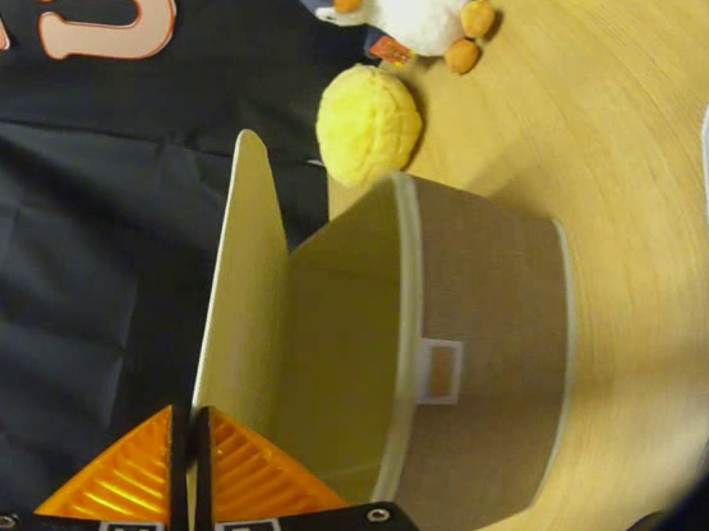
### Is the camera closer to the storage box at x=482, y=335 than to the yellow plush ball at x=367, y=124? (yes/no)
yes

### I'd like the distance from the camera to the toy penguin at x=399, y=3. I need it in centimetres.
The toy penguin at x=399, y=3 lies at roughly 36.5 cm from the camera.

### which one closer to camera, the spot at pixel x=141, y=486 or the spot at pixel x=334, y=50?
The nearer to the camera, of the spot at pixel x=141, y=486 and the spot at pixel x=334, y=50, is the spot at pixel x=141, y=486.

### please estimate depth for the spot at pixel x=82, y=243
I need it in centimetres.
From the lens, the spot at pixel x=82, y=243 is about 82.0 cm away.

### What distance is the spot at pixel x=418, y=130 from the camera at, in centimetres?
The depth at the spot at pixel x=418, y=130 is 50.1 cm.

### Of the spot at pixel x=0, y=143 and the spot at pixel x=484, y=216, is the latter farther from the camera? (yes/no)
no

